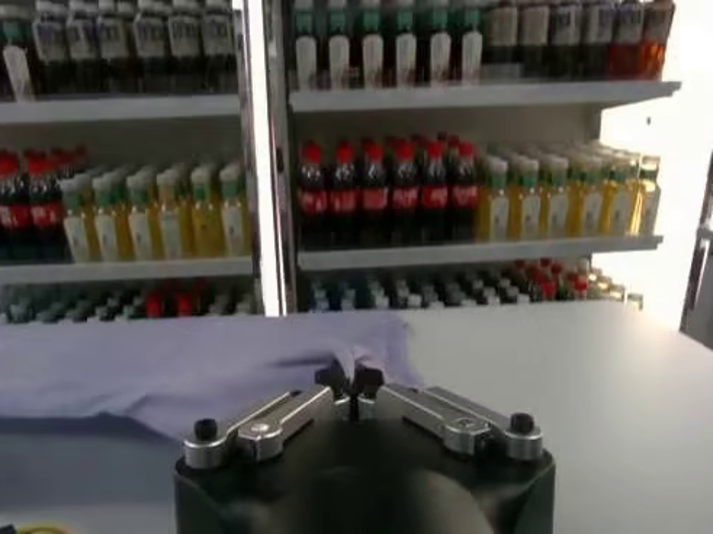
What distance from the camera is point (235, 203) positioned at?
1088 millimetres

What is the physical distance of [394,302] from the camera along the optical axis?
1222 mm

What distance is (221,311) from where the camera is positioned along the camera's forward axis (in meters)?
1.200

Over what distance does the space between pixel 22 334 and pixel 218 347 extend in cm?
24.8

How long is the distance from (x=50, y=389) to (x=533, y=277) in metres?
1.129

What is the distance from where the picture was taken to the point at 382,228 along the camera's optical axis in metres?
1.144

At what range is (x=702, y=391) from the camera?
431 millimetres

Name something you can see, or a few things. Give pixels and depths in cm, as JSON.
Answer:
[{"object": "cloth", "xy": [129, 370], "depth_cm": 47.3}]

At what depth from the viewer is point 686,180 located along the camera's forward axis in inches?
47.75

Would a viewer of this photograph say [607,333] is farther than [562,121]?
No

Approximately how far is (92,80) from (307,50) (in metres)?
0.478

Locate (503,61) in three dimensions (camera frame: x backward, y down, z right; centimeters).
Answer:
(-109.8, -46.2, 32.8)

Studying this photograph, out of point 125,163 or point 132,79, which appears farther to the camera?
point 125,163

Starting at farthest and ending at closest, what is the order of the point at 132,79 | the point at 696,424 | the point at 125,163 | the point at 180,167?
the point at 125,163, the point at 180,167, the point at 132,79, the point at 696,424

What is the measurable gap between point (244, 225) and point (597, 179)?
0.829 metres

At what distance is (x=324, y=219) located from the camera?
1.124 metres

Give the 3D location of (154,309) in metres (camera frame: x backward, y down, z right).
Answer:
(-1.146, 0.104, -0.491)

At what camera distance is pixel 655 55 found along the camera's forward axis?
1112mm
